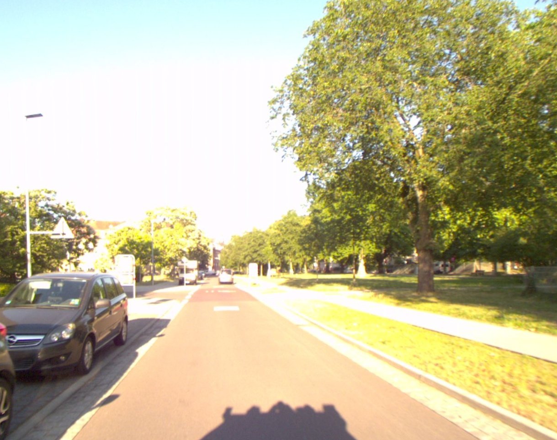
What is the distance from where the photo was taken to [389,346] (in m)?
9.21

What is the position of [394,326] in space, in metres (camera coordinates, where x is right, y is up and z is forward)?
(2.95, -2.87, 11.44)

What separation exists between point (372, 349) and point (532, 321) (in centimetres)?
466

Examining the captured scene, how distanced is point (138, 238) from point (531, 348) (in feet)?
140

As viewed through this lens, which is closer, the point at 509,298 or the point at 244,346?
the point at 244,346

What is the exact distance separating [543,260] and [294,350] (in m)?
24.1

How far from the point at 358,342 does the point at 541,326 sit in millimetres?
4161

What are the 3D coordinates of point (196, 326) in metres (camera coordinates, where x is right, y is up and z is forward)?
(-2.65, -3.31, 12.45)

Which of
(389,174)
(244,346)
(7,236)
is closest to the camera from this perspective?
(244,346)

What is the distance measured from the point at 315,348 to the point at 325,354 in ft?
2.18

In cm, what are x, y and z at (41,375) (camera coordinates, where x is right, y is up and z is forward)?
(-322, -208, 498)

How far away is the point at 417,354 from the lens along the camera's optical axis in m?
8.23

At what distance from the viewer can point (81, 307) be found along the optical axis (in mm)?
7280

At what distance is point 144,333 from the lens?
11.1 meters

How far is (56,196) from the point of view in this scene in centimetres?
3744

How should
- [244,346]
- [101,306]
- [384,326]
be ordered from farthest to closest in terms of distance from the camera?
[384,326] → [244,346] → [101,306]

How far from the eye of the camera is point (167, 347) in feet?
29.4

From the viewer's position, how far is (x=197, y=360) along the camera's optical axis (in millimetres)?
7578

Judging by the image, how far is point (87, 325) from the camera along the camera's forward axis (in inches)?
239

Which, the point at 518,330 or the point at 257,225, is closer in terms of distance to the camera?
the point at 518,330

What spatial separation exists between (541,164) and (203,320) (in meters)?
12.2

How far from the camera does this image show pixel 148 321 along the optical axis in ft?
44.3

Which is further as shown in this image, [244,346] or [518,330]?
[518,330]
